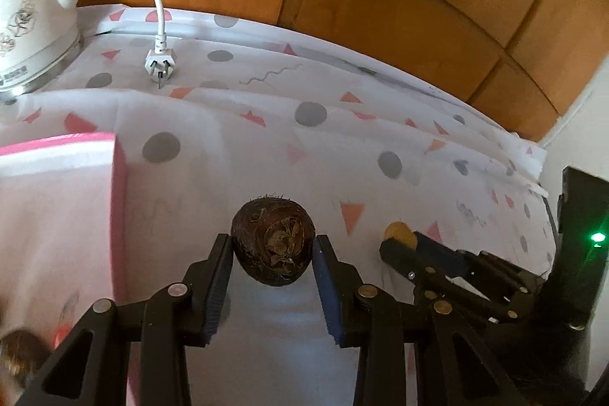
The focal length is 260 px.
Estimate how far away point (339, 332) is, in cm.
6.1
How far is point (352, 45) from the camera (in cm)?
33.3
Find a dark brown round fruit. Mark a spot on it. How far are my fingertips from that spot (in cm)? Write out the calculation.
Where the fingertips would meet: at (270, 239), depth ≈ 13.1 cm
Dark brown round fruit: at (272, 231), depth ≈ 11.3 cm
Forward = object depth - fingertip depth = 11.3 - 13.1 = -1.8 cm
Right of the fingertips ≈ 0.1 cm
Down from the fingertips ≈ -0.8 cm
Distance = sqrt(forward^2 + right^2 + down^2) = sqrt((-1.8)^2 + 0.1^2 + (-0.8)^2) = 2.0 cm
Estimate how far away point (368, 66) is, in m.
0.339
